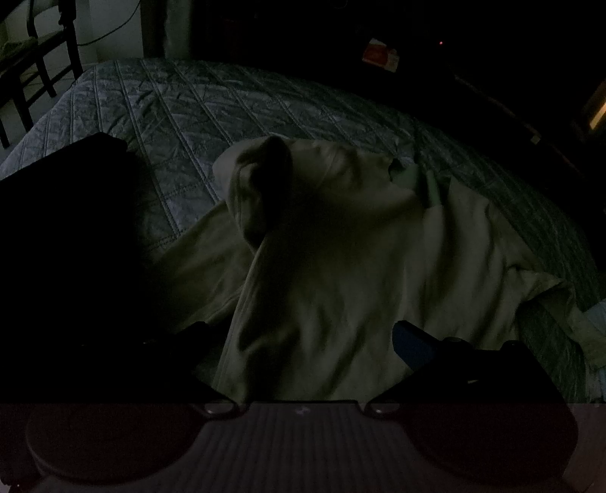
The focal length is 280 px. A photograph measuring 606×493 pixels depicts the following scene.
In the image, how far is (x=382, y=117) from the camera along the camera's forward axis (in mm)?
383

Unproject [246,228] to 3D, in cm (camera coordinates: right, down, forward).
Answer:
(-4.3, -1.7, 21.7)

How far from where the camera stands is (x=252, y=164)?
203mm

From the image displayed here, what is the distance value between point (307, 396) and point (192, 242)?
6.59 inches

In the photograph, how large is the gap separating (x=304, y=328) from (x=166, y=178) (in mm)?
212

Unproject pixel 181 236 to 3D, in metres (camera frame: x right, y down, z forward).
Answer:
(-0.109, -0.012, 0.238)

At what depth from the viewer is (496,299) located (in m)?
0.268

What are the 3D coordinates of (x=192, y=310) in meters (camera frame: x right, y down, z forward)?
(-0.090, 0.051, 0.213)

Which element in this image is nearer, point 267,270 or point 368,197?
point 267,270

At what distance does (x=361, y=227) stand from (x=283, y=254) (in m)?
0.091

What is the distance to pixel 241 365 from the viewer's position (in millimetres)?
200

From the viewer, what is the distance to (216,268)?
0.766 feet

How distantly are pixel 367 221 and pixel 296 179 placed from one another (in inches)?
3.49

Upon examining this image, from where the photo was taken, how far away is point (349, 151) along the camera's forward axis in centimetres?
32.6

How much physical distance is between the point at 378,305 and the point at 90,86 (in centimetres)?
57.5

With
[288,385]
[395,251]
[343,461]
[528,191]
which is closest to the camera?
[343,461]

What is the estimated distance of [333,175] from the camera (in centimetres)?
30.6

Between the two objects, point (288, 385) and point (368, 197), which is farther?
point (368, 197)

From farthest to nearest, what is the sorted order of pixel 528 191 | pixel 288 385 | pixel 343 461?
1. pixel 528 191
2. pixel 288 385
3. pixel 343 461

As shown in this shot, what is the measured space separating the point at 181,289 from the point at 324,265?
13.0 cm

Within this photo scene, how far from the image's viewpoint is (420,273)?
26.7 centimetres

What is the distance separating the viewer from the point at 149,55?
27.28 inches

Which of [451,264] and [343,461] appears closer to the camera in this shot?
[343,461]
